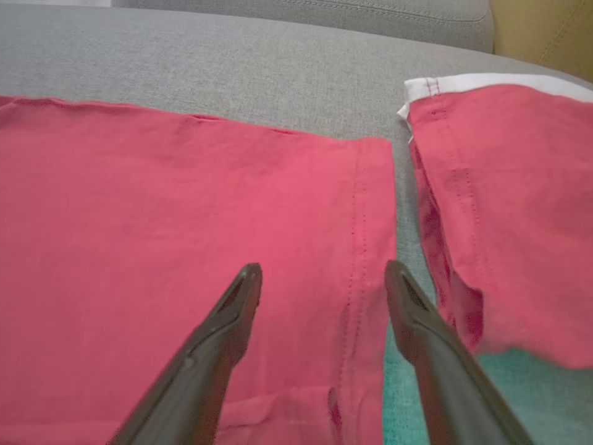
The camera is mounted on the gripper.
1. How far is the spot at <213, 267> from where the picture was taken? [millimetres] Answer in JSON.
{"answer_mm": 128}
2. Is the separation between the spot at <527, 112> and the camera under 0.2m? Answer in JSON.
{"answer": true}
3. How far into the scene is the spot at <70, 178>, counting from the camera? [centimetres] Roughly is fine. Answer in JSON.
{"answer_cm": 15}
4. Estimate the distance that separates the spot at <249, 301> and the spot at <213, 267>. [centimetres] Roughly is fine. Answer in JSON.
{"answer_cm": 4}
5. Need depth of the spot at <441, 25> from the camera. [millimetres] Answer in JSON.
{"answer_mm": 392}
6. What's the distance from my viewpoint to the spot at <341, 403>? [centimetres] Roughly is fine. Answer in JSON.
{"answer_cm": 10}
